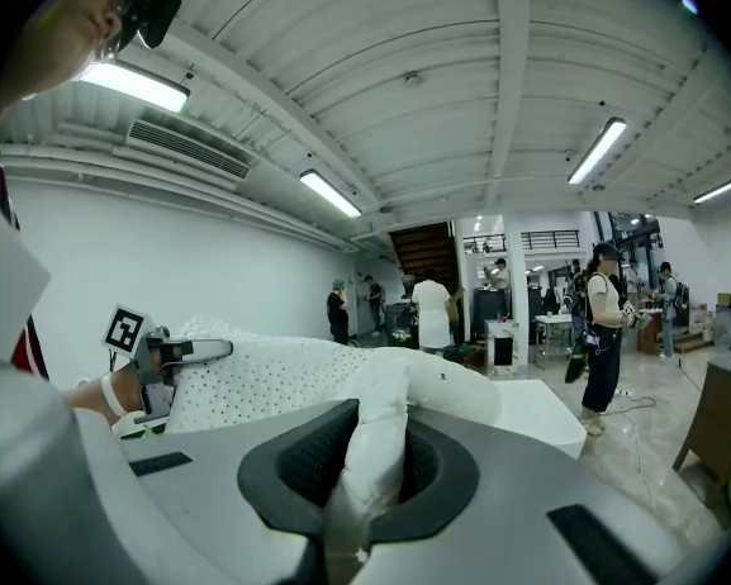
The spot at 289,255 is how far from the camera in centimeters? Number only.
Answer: 325
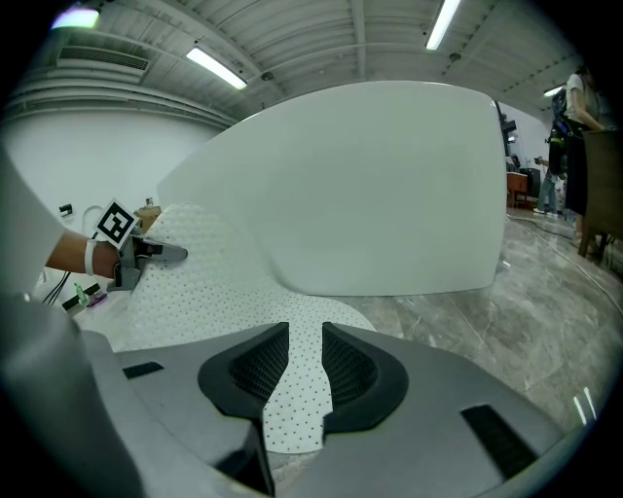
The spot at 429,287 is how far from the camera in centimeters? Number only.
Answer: 34
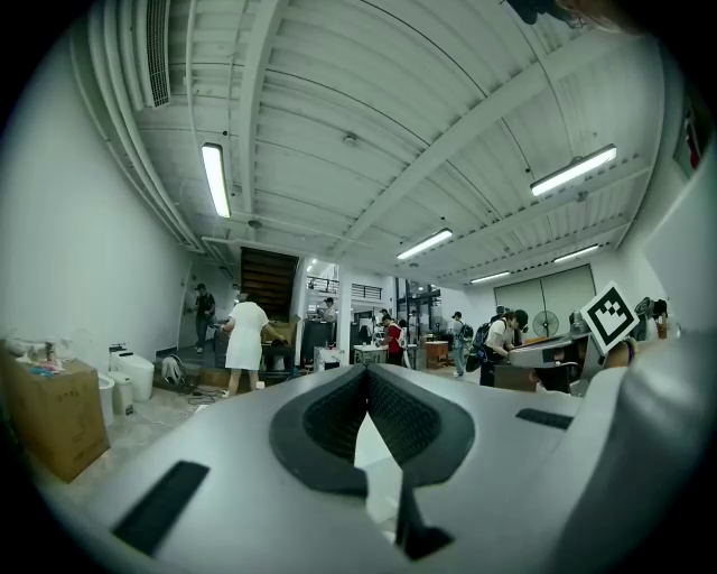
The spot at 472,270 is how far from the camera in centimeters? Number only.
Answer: 444
